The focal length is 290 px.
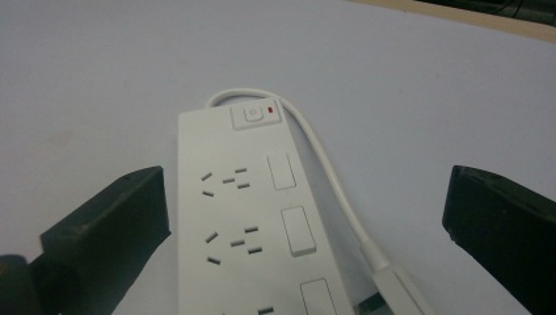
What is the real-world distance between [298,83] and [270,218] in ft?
0.54

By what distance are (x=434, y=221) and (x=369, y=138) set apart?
0.08m

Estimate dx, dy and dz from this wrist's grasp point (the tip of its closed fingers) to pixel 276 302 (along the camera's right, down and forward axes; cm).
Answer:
(-1.0, 6.7, 3.1)

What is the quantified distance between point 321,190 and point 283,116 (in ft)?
0.21

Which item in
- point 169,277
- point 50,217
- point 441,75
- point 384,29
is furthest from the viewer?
point 384,29

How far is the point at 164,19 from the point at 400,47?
1.016 ft

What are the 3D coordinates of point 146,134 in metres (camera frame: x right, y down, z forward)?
(-0.117, -0.020, 0.253)

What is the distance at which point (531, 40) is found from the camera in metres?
0.32

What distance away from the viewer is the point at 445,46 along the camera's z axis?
1.045ft

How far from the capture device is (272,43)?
0.34 m

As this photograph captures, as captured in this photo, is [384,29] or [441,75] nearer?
[441,75]

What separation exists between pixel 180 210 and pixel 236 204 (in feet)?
0.12

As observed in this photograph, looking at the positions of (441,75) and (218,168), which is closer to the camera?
(218,168)

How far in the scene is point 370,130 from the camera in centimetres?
24.6

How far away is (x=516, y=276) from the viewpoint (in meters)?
0.07

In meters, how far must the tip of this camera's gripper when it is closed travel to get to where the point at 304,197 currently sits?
0.07

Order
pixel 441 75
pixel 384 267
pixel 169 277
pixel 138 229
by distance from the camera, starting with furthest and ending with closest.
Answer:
pixel 441 75, pixel 169 277, pixel 384 267, pixel 138 229

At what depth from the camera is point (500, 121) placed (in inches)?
9.69

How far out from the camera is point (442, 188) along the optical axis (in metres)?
0.21

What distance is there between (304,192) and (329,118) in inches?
3.87

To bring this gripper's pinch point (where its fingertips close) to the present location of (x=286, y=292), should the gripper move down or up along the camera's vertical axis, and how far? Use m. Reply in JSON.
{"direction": "down", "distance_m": 0.063}

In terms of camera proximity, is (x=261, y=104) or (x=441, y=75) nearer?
(x=261, y=104)

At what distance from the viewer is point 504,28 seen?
0.35 meters

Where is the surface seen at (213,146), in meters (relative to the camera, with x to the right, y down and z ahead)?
(-0.047, -0.008, 0.209)

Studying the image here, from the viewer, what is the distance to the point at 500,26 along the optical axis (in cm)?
34.9

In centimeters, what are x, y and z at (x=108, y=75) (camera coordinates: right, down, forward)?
(-18.6, -9.0, 31.2)

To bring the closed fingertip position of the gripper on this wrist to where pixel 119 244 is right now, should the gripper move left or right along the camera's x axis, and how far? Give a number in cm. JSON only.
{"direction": "left", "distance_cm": 4.7}
